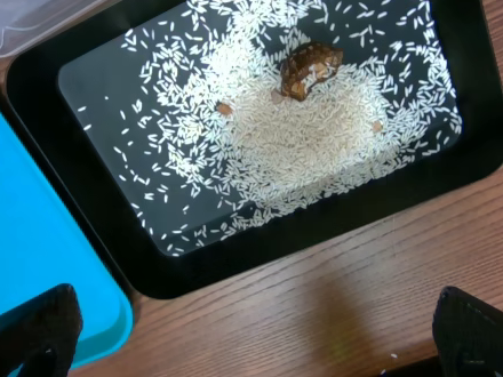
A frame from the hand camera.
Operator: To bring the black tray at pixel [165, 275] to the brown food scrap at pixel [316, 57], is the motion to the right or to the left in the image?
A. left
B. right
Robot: B
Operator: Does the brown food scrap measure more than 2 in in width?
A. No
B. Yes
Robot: A
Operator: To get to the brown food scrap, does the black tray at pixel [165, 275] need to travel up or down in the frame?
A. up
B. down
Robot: A
